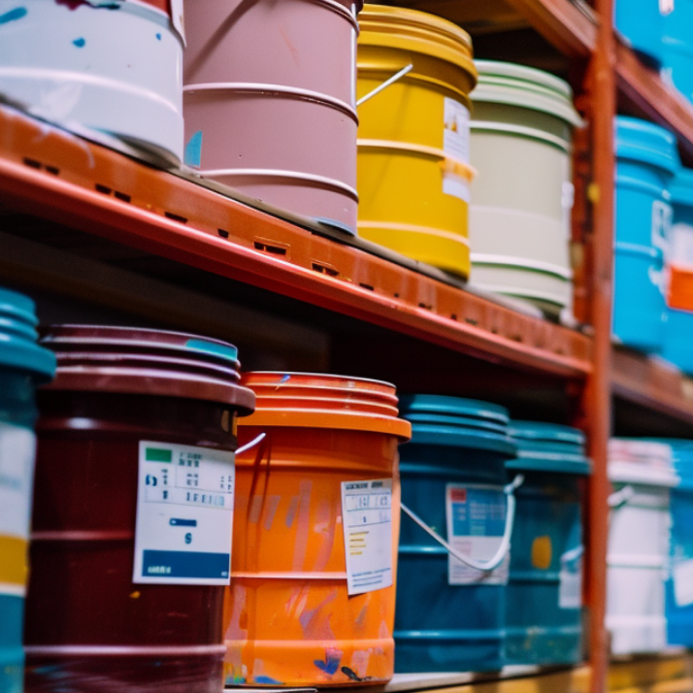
[request] What is the real-world size of the white paint bucket @ 640,544 at its longest? No need to be exact.
[reply] 1 foot.
[request] What would a ruler say the orange plastic bucket @ 314,534 is, lengthwise? No need to be exact.
[reply] 1 foot.
[request] Give the 3D distance separating the orange plastic bucket @ 314,534 and the white paint bucket @ 640,544.
Options: 1 foot | 3 feet | 2 feet
[reply] 3 feet
[request] I want to know how far the orange bucket lid @ 324,402 is from the camera.
Options: 2 feet | 7 feet | 4 feet | 1 foot
[reply] 7 feet
[request] Between the orange plastic bucket @ 314,534 and the white paint bucket @ 640,544, what's closest to the camera?
Options: the white paint bucket | the orange plastic bucket
[reply] the orange plastic bucket
